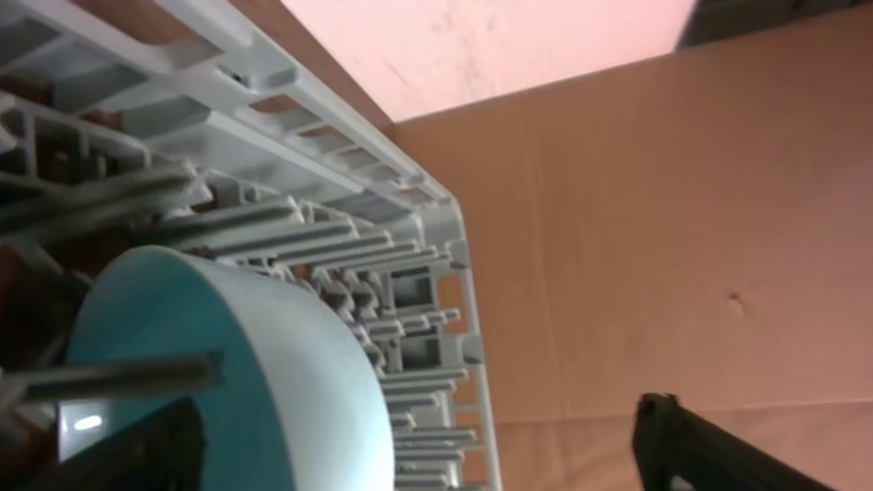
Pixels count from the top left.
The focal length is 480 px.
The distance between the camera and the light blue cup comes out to 4 inches.
